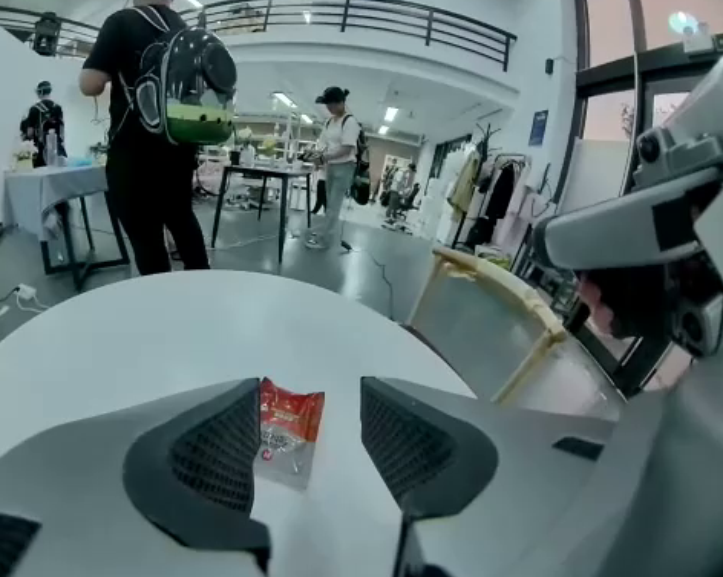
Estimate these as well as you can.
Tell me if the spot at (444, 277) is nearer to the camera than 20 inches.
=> No.
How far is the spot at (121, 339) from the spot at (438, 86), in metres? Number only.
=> 4.628
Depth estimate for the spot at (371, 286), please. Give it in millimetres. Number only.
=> 2117
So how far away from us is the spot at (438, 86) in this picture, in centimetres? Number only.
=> 298.2
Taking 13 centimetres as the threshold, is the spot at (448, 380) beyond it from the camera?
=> Yes.
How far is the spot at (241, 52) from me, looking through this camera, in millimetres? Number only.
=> 2410
